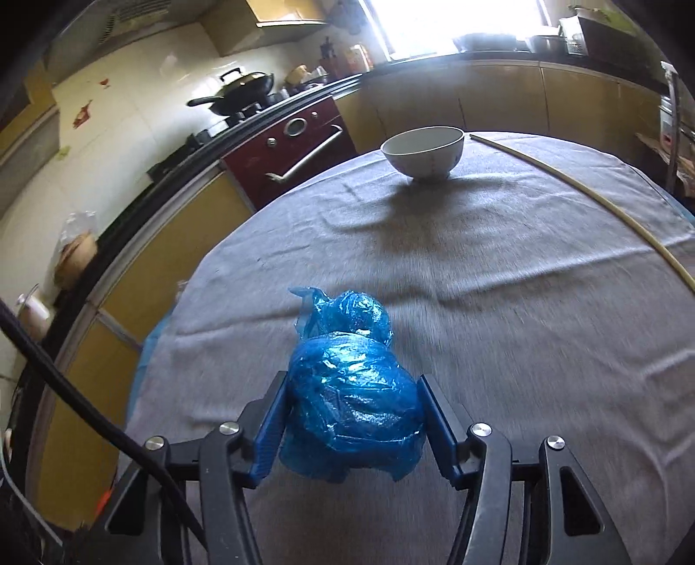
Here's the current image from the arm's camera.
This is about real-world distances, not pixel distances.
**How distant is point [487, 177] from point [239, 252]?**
14.9 in.

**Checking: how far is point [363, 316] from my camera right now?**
5.5 in.

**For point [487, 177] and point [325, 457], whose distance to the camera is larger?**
Point [487, 177].

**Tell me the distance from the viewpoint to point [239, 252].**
15.5 in.

